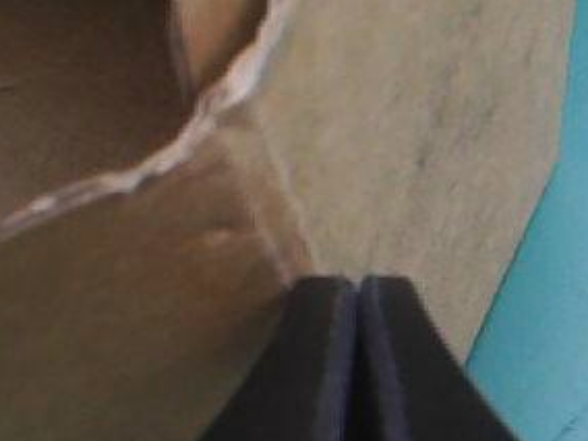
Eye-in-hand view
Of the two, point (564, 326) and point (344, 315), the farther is point (564, 326).
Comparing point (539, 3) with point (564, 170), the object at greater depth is point (564, 170).
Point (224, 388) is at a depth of 4.9 inches.
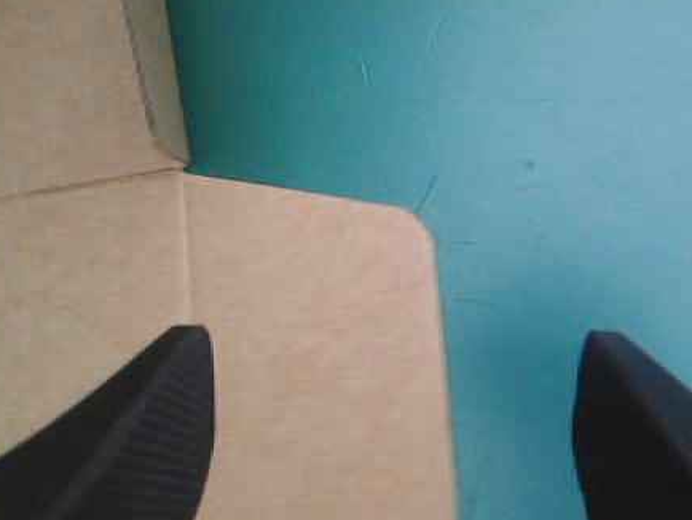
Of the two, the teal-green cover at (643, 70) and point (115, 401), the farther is the teal-green cover at (643, 70).
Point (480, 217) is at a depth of 11.4 inches.
